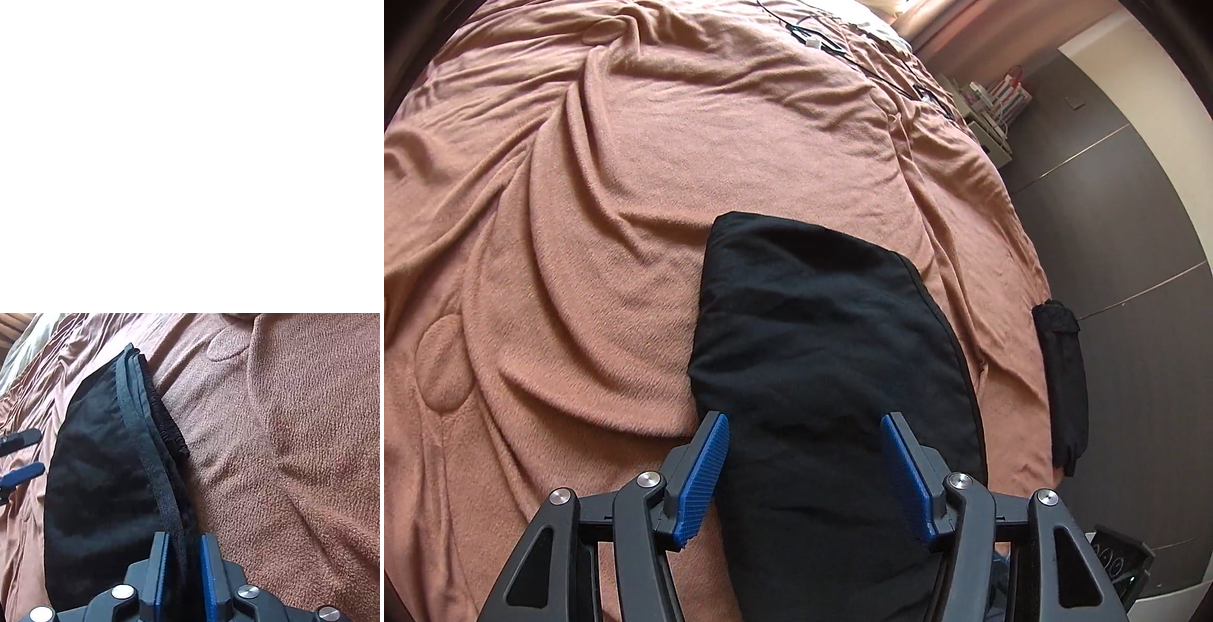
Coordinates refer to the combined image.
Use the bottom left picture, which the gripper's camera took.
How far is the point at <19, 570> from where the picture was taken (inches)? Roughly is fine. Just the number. 13
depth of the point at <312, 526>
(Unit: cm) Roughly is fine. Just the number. 12
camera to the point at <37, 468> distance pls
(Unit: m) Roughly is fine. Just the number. 0.24
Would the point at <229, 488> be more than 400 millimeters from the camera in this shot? No.
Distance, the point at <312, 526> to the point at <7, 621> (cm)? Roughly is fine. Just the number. 44
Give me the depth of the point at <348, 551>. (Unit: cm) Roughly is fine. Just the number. 11
